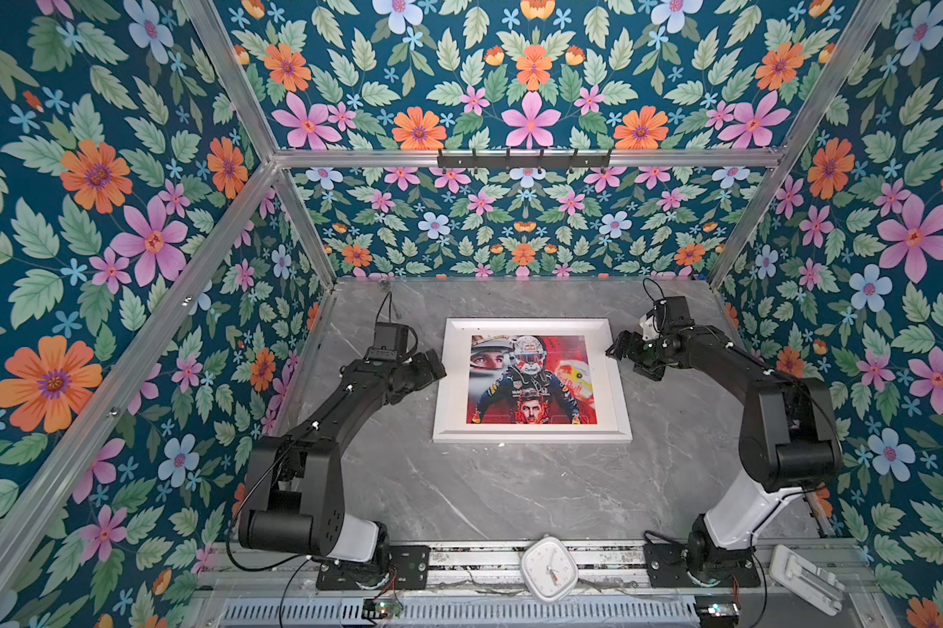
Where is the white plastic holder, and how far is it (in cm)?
(789, 568), 72.8 cm
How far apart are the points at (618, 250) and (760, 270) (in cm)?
36.6
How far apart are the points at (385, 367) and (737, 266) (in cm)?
103.4
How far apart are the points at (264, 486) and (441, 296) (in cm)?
79.2
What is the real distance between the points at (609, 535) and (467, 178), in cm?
85.4
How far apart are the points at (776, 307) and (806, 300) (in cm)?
10.0
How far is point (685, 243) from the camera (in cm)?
116.5
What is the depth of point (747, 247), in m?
1.114
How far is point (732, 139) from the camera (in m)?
0.929
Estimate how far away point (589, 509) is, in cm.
82.1
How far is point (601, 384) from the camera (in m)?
0.988
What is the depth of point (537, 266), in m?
1.226
